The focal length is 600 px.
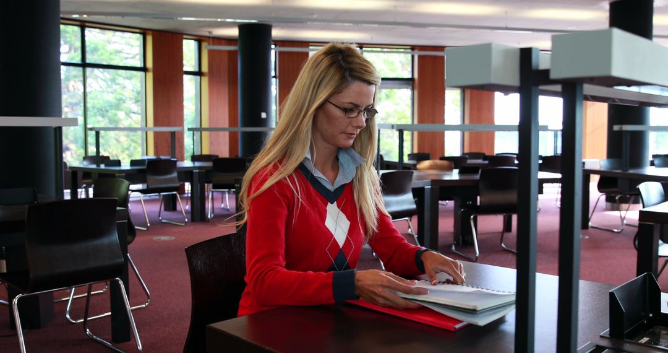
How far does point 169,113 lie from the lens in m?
11.0

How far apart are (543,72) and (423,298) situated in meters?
0.58

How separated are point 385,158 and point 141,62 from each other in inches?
218

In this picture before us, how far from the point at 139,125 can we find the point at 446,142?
6.70 metres

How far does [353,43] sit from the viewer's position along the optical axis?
1810 millimetres

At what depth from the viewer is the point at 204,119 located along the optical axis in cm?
1184

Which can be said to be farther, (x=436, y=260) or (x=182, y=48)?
(x=182, y=48)

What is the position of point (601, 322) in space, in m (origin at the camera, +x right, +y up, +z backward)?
(0.51, -0.28, -1.16)

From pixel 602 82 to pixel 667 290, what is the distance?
399 centimetres

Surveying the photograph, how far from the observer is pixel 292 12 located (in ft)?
30.7

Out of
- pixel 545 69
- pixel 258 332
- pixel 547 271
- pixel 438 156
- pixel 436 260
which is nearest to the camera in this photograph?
pixel 545 69

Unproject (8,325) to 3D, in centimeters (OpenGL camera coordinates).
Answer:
(-184, -84, -341)

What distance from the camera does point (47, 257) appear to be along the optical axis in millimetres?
2631

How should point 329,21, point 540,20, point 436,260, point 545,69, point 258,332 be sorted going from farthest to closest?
point 540,20
point 329,21
point 436,260
point 258,332
point 545,69

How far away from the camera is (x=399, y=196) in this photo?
184 inches

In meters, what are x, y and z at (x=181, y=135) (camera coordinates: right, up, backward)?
(-2.85, 0.77, -11.31)

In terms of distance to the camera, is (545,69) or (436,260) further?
(436,260)

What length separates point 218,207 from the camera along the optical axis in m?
8.91

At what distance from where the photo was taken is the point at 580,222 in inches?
28.5

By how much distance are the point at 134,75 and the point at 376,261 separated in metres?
7.34

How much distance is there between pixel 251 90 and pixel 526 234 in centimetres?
962

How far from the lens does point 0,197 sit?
343 cm

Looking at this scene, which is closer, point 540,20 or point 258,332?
point 258,332
